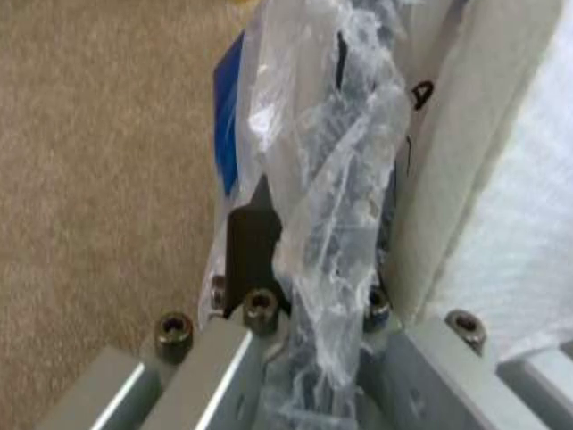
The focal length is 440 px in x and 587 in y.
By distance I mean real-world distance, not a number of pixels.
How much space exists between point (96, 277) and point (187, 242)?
9.4cm

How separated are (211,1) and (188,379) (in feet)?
1.81

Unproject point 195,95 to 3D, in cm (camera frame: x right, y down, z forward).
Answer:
(-11.1, -10.8, 51.1)

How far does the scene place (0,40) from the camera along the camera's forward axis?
0.44 m

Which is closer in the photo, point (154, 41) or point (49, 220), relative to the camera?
point (49, 220)

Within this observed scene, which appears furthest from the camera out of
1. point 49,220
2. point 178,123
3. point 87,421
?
point 178,123

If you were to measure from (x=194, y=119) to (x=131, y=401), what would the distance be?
0.45 metres

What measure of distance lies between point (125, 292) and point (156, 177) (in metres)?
0.10

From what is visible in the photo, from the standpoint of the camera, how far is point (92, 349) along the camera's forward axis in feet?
1.22

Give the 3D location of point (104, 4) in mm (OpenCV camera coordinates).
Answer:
(-222, -193, 505)

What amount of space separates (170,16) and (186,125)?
0.404 ft

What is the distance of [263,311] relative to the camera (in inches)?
3.81

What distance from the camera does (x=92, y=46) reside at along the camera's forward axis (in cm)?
48.1

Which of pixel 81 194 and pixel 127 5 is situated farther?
pixel 127 5

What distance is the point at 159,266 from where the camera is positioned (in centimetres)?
42.3

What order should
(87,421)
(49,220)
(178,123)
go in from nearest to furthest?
(87,421) → (49,220) → (178,123)

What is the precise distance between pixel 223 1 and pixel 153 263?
0.30 m

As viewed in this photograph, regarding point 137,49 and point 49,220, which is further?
point 137,49

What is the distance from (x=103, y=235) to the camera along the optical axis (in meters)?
0.41

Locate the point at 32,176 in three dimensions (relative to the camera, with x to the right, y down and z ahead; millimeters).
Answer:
(-253, -29, 406)

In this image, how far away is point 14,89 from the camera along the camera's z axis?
1.411 ft

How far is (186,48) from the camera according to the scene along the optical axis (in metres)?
0.53

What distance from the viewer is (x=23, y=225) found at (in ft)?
1.27
